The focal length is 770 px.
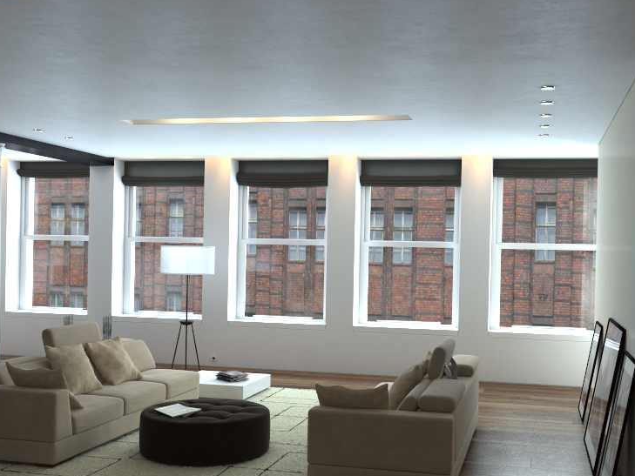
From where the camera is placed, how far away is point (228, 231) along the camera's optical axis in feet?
36.5

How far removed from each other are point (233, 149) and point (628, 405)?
647cm

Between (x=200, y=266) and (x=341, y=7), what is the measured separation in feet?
20.6

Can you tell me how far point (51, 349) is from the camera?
6840mm

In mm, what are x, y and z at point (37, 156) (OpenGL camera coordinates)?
(-4081, 1190, -11598)

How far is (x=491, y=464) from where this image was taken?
6089 millimetres

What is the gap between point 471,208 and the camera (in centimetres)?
1019

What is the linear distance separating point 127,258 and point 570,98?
7.63m

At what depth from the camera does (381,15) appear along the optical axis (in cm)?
430

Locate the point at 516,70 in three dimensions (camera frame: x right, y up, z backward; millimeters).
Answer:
(1417, 1189, -5444)

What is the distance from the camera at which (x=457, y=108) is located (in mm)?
6899

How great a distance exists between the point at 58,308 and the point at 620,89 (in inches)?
362

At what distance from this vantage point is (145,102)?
280 inches

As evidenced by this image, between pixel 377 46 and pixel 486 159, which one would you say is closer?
pixel 377 46

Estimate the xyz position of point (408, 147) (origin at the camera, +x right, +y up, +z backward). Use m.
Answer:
(1.13, 1.12, -9.51)

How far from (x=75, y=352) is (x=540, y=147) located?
570 centimetres

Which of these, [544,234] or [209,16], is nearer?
[209,16]

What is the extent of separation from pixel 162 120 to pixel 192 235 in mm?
3597

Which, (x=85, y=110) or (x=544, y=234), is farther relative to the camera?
(x=544, y=234)

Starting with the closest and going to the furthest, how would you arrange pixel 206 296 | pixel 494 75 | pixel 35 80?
1. pixel 494 75
2. pixel 35 80
3. pixel 206 296

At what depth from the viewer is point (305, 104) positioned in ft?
22.9

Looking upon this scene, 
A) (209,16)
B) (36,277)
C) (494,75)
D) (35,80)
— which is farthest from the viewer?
(36,277)

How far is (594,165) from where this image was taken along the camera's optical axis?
1004 cm
